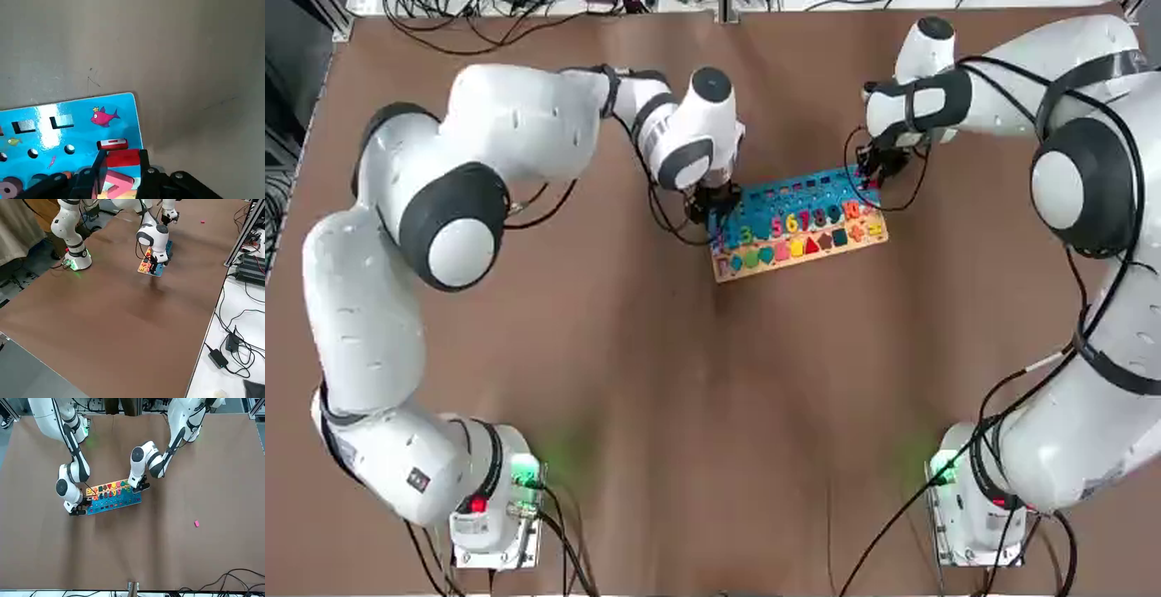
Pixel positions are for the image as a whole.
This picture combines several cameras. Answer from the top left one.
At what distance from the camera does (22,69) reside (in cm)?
16.3

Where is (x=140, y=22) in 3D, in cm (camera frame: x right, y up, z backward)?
(0.7, 7.1, -14.6)

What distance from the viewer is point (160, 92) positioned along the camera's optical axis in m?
0.159

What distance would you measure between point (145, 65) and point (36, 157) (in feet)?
0.518

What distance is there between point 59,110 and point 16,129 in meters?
0.056

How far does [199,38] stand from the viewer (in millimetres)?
146

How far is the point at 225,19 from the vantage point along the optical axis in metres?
0.141

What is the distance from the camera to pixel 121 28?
149mm

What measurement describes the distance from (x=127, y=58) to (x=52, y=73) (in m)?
0.078

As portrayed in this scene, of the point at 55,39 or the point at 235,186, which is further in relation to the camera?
the point at 235,186

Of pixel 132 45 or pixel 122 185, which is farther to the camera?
pixel 122 185

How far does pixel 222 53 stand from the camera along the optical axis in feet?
0.484

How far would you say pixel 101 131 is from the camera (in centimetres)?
16.7

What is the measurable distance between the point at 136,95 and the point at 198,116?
66mm

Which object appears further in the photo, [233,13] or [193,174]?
[193,174]

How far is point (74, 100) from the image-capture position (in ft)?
0.532

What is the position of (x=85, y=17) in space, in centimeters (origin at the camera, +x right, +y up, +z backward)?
(-4.5, 7.7, -14.8)
